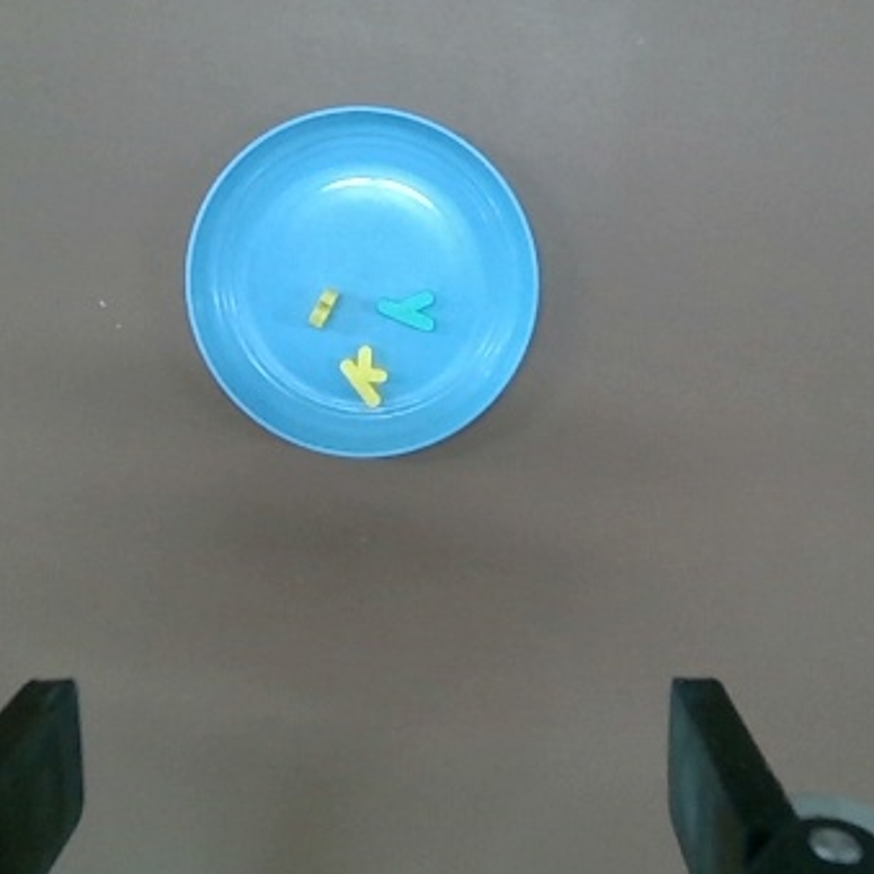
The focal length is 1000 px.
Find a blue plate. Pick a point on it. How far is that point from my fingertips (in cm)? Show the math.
Where the fingertips would meet: at (378, 701), depth ≈ 16.4 cm
Blue plate: at (362, 202), depth ≈ 57.3 cm
Forward = object depth - fingertip depth = 57.3 - 16.4 = 40.9 cm
Right of the fingertips ≈ -3.5 cm
Down from the fingertips ≈ -13.1 cm
Total distance = sqrt(forward^2 + right^2 + down^2) = sqrt(40.9^2 + (-3.5)^2 + (-13.1)^2) = 43.1 cm
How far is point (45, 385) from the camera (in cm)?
59.4
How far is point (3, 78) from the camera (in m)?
0.569
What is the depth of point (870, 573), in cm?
61.0
